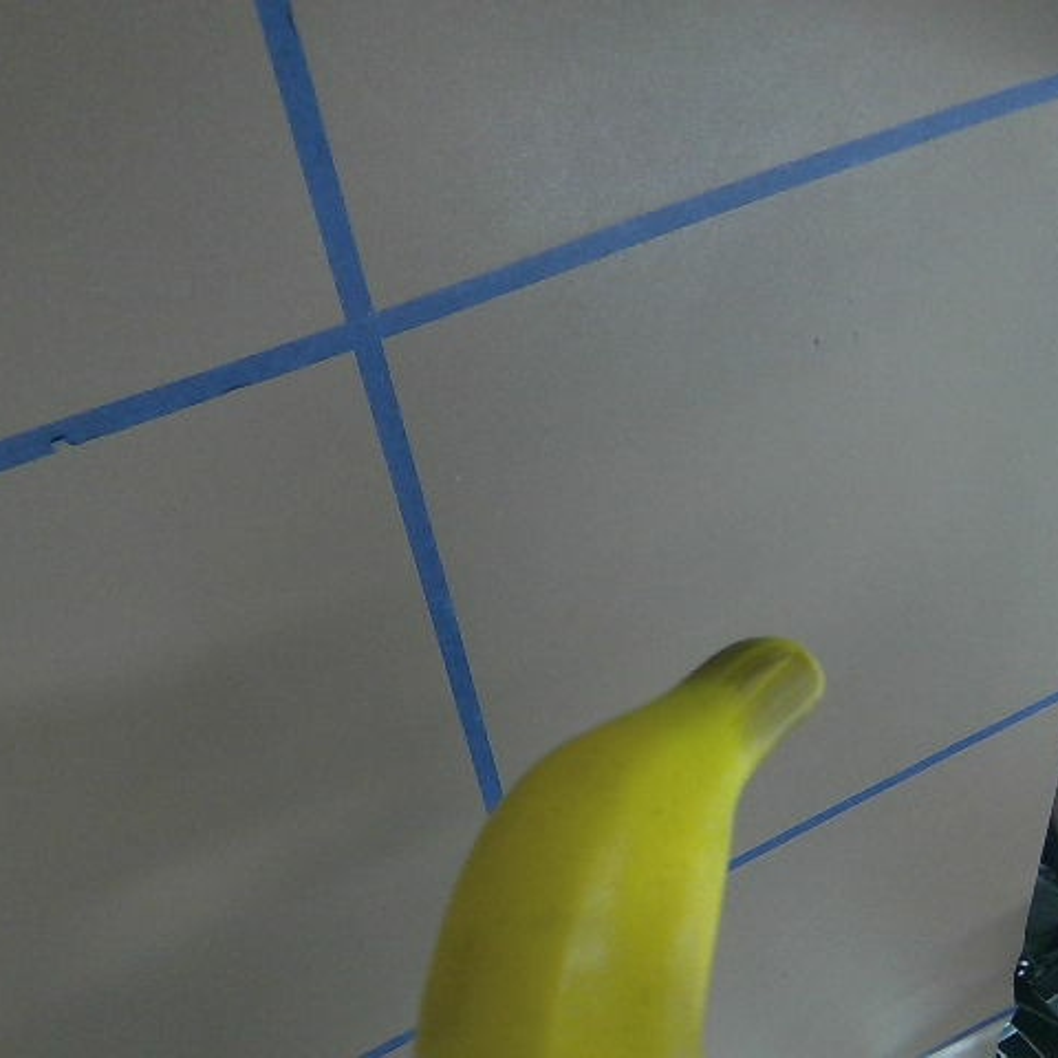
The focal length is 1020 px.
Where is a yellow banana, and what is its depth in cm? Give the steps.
Location: (576, 953)
Edges: (496, 813), (722, 888)
Span in the image = √((722 - 496)² + (888 - 813)²) = 238 px
Physical span ≈ 3.5 cm
Depth = focal length · physical span / span in the image = 1020 · 3.5 / 238 = 15.0 cm
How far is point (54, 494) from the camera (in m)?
0.328
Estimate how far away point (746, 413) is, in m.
0.434
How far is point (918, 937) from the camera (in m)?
0.761
